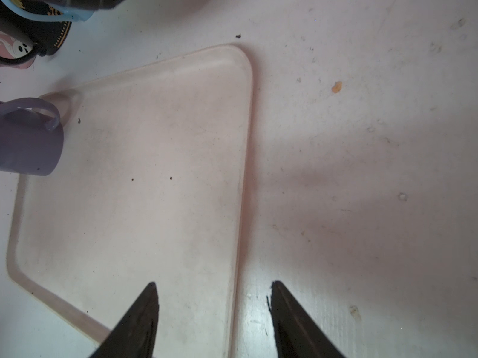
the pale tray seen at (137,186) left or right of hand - left
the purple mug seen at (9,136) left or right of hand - left
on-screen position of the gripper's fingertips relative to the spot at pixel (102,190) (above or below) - below
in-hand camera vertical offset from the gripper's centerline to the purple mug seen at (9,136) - up by 0.8 inches
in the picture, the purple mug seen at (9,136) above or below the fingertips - above
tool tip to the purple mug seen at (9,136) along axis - 7.2 inches
